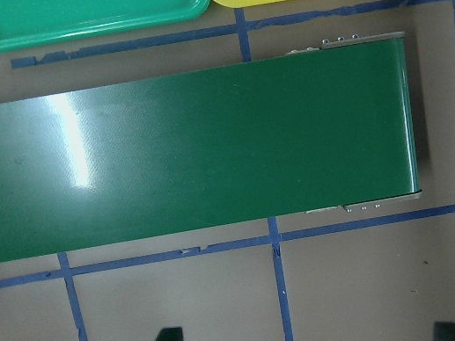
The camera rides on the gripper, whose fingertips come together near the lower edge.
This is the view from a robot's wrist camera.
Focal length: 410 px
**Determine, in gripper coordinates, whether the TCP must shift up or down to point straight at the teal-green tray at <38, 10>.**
up

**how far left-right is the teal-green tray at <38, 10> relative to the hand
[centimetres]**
left by 26.0 cm

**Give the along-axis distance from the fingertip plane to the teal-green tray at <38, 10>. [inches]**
about 11.3 in

